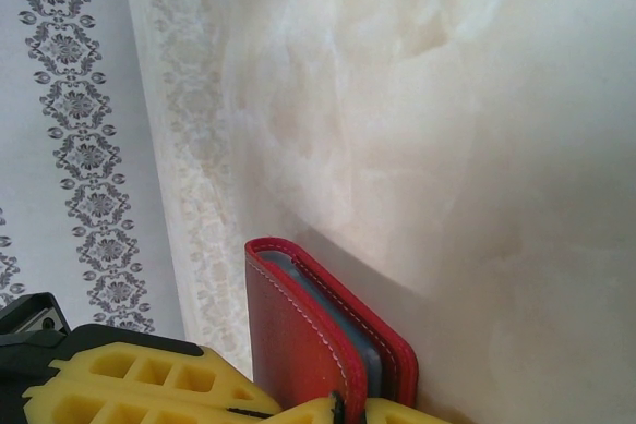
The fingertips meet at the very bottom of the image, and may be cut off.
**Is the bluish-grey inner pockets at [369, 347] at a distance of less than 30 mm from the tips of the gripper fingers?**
yes

